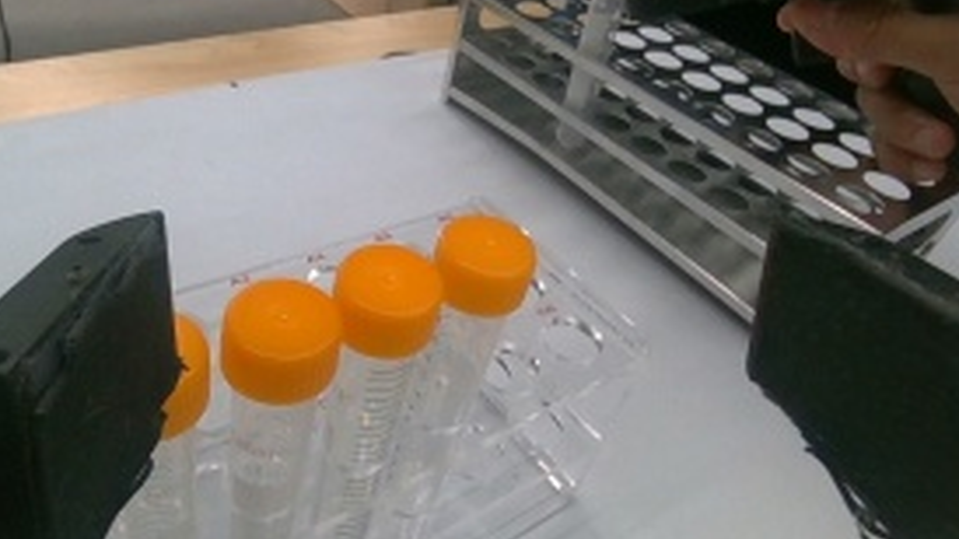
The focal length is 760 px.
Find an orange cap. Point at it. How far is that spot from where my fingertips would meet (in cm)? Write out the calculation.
Where the fingertips would meet: pixel (452, 258), depth ≈ 11.2 cm
Orange cap: pixel (278, 330), depth ≈ 12.9 cm
Forward = object depth - fingertip depth = 12.9 - 11.2 = 1.7 cm
Right of the fingertips ≈ -2.8 cm
Down from the fingertips ≈ 1.3 cm
Distance = sqrt(forward^2 + right^2 + down^2) = sqrt(1.7^2 + (-2.8)^2 + 1.3^2) = 3.5 cm
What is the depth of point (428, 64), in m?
0.50
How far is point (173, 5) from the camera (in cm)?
214.6
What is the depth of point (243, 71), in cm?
49.9
